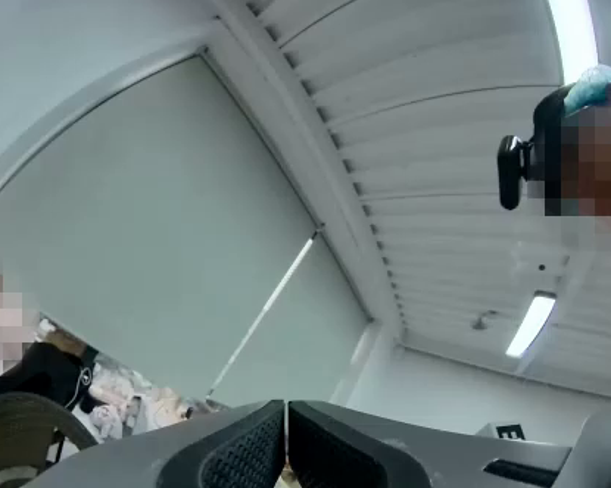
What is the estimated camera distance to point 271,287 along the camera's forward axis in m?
1.711

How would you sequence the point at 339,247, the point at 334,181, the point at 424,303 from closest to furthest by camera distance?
the point at 334,181
the point at 339,247
the point at 424,303

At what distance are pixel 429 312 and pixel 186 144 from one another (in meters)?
3.200

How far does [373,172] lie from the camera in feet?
6.209

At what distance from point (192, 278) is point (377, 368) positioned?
2845 millimetres

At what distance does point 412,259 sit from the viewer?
7.614ft

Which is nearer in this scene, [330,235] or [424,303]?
[330,235]

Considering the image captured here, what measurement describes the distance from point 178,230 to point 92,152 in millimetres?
642

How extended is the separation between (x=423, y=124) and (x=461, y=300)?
195.3 cm

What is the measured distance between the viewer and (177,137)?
1197 mm

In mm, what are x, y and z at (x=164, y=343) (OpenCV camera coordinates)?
(-835, 562, 1062)

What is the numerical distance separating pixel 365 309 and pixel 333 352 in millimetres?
814

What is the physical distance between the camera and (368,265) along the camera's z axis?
233.3 centimetres

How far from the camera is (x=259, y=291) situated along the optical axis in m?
1.625

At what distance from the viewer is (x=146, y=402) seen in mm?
843

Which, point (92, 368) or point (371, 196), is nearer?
point (92, 368)

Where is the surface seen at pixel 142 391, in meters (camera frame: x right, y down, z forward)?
(-1.144, 0.995, 1.078)

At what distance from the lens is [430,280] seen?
2.378 metres

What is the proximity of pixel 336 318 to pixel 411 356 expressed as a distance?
1699 mm

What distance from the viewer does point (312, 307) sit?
2.076 m

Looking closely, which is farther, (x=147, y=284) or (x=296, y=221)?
(x=296, y=221)

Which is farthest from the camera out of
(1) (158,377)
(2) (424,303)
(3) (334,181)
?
(2) (424,303)

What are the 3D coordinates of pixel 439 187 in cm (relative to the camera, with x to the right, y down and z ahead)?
(105.1, -47.6, 167.9)
